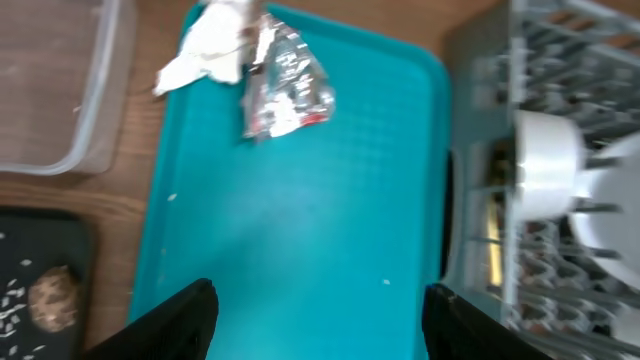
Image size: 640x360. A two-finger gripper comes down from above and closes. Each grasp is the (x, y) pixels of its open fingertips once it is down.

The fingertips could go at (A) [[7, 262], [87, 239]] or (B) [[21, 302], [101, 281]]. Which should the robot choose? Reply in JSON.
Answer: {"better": "B", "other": "misses"}

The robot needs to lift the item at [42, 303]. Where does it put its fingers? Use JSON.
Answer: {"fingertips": [[57, 344], [68, 248]]}

